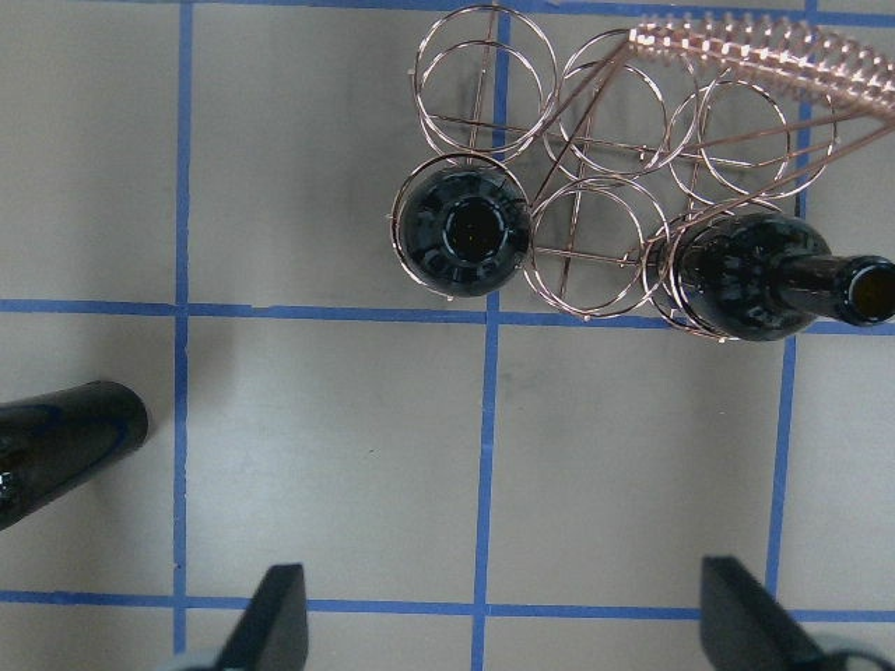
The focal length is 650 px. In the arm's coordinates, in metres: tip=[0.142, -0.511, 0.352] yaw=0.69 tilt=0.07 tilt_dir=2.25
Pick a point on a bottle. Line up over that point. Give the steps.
Bottle: pixel (757, 276)
Going straight down, the gripper lands at: (467, 397)
Error right in the picture ≈ 0.148 m
Error up in the picture ≈ 0.083 m
Picture right, in the arm's axes = (cos(yaw), sin(yaw)) = (cos(0.69), sin(0.69)) = (0.771, 0.637)
Picture up, in the arm's axes = (-sin(yaw), cos(yaw)) = (-0.637, 0.771)
Move = error right × picture right + error up × picture up = 0.148 × (0.771, 0.637) + 0.083 × (-0.637, 0.771) = (0.061, 0.158) m
Target = tip + move = (0.142, -0.511) + (0.061, 0.158) = (0.203, -0.353) m
Distance to move = √(0.061² + 0.158²) = 0.169 m
Lined up before moving (within 0.02 m)? 0.169 ≥ 0.02, so no
